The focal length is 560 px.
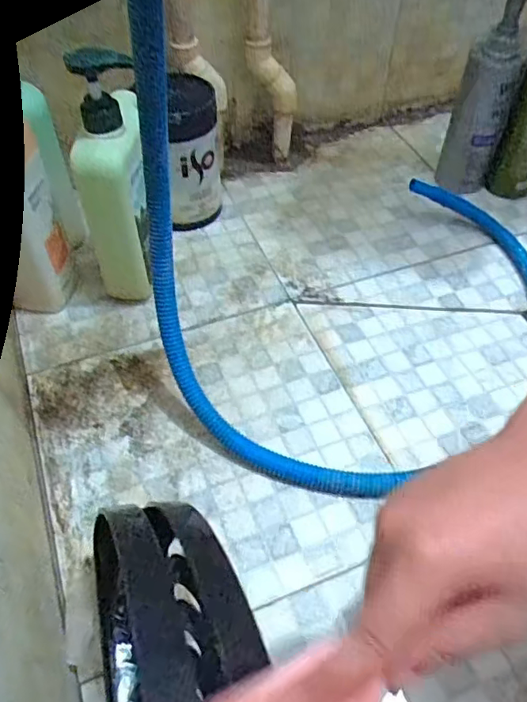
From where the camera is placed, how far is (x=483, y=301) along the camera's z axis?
66.8cm

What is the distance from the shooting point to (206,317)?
2.076 feet

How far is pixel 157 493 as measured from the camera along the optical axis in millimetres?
500

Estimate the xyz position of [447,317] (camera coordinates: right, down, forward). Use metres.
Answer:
(0.214, -0.039, 0.650)

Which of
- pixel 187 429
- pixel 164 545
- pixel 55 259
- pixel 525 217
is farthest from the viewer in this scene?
pixel 525 217

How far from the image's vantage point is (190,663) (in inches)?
14.01

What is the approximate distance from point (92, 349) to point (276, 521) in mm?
270

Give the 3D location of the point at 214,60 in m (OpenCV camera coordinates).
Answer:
(-0.060, -0.357, 0.687)

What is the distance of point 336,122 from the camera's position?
0.83 meters

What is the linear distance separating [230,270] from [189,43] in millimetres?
262

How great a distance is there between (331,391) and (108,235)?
27.9cm

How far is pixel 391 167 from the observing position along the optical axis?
0.80 metres

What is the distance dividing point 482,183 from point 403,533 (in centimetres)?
71.0

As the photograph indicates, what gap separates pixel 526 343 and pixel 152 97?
48.2cm

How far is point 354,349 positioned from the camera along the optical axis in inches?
23.93

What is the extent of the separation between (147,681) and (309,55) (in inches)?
28.76

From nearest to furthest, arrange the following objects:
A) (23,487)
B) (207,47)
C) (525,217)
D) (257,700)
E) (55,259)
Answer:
(257,700) → (23,487) → (55,259) → (207,47) → (525,217)

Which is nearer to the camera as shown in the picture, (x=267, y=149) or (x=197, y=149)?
(x=197, y=149)

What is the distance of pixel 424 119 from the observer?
0.89 meters

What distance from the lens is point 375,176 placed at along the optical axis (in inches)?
31.25

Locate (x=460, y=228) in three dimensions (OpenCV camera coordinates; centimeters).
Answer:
(25.6, -16.0, 72.8)

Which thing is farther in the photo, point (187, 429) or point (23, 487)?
point (187, 429)
